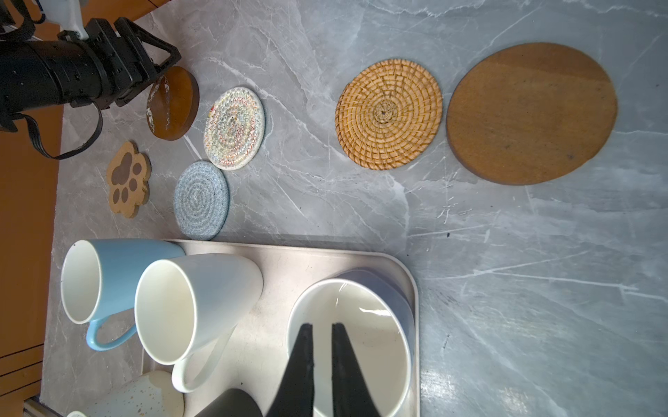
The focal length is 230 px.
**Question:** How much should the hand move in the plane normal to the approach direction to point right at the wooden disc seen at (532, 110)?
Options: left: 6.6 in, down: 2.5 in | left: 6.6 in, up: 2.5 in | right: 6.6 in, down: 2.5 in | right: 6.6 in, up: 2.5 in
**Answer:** right: 6.6 in, up: 2.5 in

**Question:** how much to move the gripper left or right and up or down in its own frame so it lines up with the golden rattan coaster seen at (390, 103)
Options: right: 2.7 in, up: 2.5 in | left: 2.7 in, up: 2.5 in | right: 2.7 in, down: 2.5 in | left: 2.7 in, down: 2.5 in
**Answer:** right: 2.7 in, up: 2.5 in

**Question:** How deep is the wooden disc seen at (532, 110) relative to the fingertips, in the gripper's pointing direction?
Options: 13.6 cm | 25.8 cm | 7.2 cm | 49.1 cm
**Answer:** 13.6 cm

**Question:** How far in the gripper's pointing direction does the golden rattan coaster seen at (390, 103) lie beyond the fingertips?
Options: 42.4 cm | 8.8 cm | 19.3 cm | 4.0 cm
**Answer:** 19.3 cm

